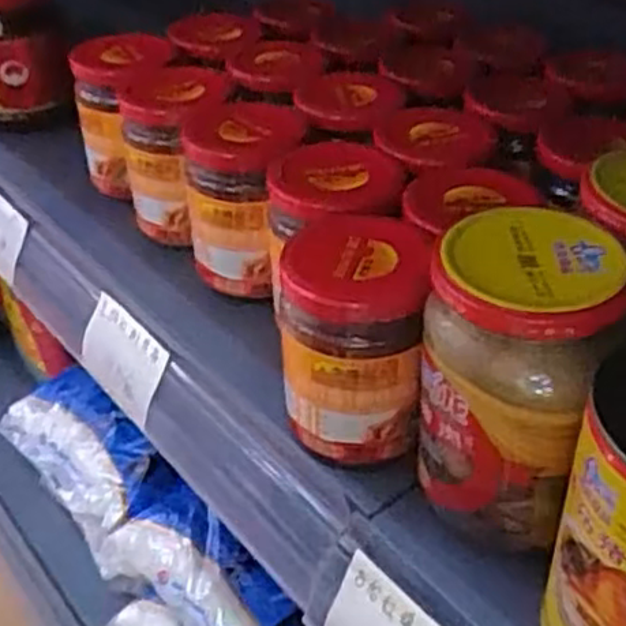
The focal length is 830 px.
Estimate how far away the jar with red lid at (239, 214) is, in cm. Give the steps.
Opposite edges: (259, 102), (218, 292)
Physical size ≈ 10.5 cm
Size in the image = √((259 - 218)² + (292 - 102)²) = 194 px
Distance from the camera = focal length · physical size / size in the image = 830 · 10.5 / 194 = 44.9 cm
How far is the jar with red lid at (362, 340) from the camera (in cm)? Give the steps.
Opposite edges: (360, 215), (346, 465)
Physical size ≈ 10.7 cm
Size in the image = √((360 - 346)² + (465 - 215)²) = 250 px
Distance from the camera = focal length · physical size / size in the image = 830 · 10.7 / 250 = 35.5 cm
